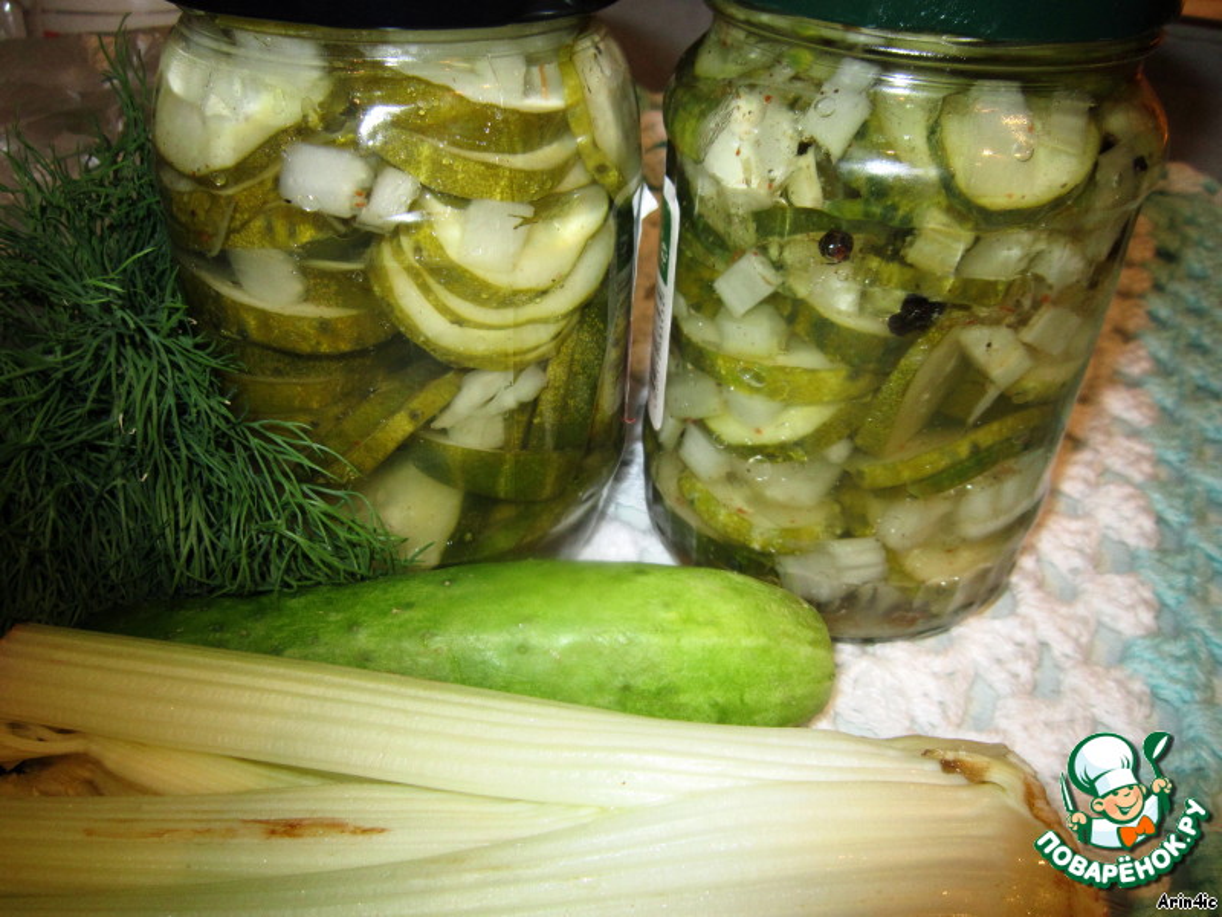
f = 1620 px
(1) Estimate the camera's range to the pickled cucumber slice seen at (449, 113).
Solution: about 28.3 cm
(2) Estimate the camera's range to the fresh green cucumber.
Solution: about 30.2 cm
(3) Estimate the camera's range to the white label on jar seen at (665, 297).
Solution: about 33.6 cm
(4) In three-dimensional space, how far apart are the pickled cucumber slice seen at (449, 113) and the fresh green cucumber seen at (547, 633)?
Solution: about 9.6 cm
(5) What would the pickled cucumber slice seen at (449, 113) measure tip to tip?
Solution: about 3.8 cm
